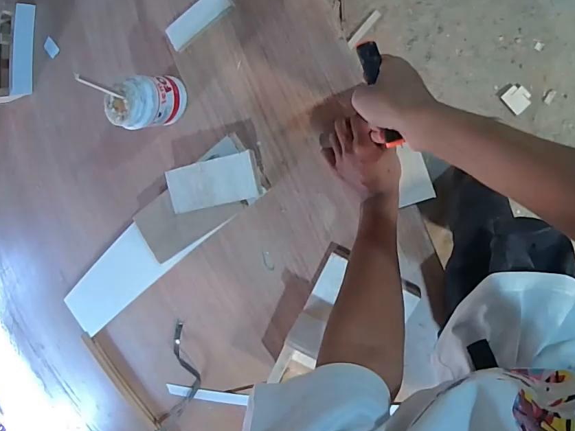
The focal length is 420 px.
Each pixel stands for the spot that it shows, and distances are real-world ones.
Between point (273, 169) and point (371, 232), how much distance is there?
0.219 meters

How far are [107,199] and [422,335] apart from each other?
64.0cm

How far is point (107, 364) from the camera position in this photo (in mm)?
909

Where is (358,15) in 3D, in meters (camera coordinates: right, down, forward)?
(0.199, -0.644, 1.245)

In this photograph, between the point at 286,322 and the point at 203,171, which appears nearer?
the point at 203,171

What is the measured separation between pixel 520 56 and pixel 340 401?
1.249 metres

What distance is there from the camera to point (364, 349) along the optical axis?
0.356 metres

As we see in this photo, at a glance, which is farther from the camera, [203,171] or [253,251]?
[253,251]

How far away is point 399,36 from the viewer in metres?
1.218

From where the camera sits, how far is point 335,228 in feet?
2.120

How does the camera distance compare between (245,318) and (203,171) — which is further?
(245,318)

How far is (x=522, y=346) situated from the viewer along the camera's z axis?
0.391 meters

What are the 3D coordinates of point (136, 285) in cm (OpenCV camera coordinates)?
(-29.7, 13.1, 77.6)

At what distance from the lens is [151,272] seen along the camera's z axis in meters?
0.756

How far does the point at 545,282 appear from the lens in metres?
0.432

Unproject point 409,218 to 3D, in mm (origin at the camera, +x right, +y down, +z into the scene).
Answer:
(180, 4, 606)

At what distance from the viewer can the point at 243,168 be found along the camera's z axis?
2.019 ft

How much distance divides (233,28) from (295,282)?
16.51 inches

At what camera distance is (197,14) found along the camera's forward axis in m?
0.627

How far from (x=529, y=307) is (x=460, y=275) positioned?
0.108 meters

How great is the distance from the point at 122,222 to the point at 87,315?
26.3 centimetres
